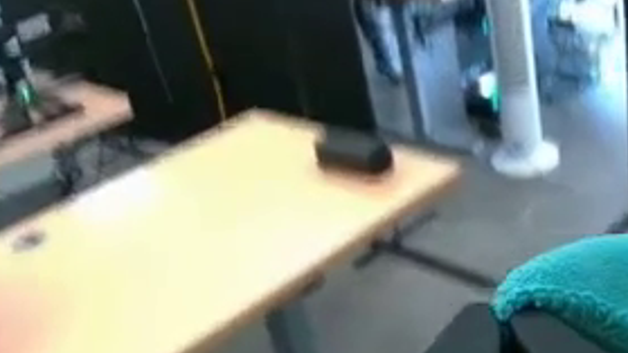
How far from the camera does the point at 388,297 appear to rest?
103.14 inches

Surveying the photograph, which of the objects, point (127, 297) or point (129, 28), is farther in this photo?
point (129, 28)

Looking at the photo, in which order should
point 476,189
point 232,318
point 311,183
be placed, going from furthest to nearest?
point 476,189 > point 311,183 > point 232,318

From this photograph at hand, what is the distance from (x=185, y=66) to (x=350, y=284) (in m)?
1.352

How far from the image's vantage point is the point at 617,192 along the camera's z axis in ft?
9.532

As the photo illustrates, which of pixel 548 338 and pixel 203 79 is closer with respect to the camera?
pixel 548 338

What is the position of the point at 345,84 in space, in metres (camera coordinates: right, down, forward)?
(0.128, -0.344, 2.778)

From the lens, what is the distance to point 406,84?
144.20 inches

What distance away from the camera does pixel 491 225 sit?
2907 millimetres

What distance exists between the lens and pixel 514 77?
319.1cm

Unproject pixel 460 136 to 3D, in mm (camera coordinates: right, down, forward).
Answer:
(769, -212, 3758)

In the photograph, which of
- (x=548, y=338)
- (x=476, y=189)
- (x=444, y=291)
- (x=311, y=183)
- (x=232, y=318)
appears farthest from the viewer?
(x=476, y=189)

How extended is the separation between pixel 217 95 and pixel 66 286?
2070 mm

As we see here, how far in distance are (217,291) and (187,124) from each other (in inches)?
97.73

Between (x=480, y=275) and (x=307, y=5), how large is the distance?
117.2 cm

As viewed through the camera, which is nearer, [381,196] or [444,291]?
[381,196]

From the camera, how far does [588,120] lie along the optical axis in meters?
3.577

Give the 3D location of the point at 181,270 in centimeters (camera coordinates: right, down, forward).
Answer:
(-23.7, 17.6, 139.4)

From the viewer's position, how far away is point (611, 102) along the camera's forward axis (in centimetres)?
370.1

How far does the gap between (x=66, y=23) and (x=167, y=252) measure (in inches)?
57.79

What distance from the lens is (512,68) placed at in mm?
3179

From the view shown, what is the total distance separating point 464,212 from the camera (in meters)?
3.053

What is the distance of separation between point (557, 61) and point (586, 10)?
33.1cm
